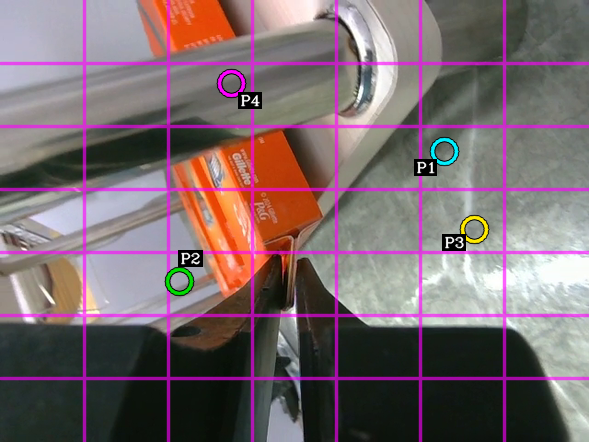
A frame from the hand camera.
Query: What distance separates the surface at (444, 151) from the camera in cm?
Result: 16.6 cm.
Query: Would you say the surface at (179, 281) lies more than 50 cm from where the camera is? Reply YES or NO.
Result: YES.
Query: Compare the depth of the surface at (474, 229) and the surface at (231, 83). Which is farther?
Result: The surface at (474, 229).
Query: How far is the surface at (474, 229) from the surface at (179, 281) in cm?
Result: 96.4 cm.
